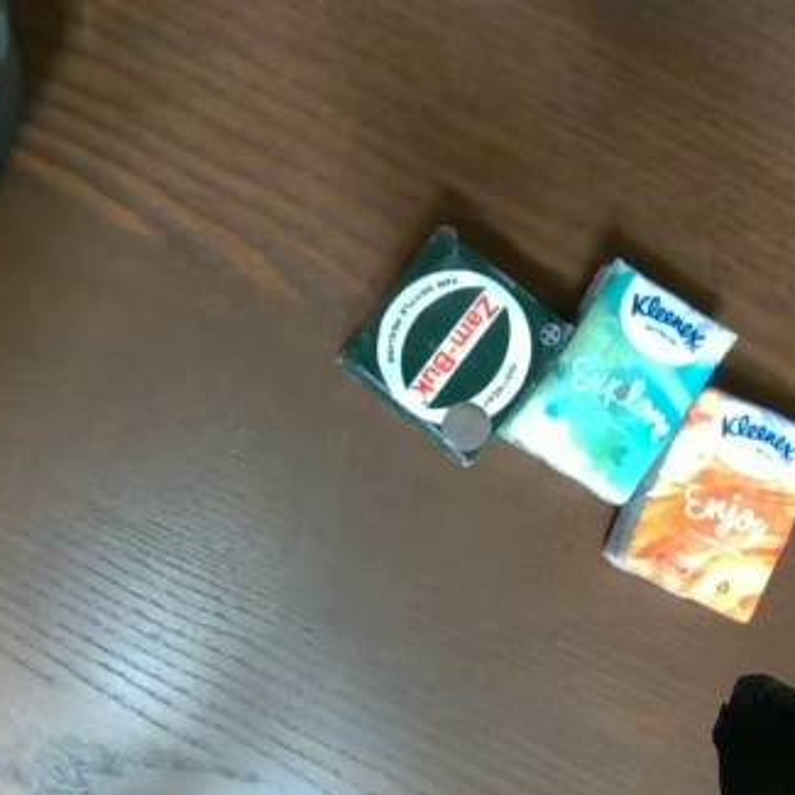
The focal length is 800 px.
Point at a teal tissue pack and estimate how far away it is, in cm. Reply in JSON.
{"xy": [598, 419], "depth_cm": 28.0}
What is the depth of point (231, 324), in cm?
31.1
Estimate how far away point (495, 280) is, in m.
0.284
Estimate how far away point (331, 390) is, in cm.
31.2
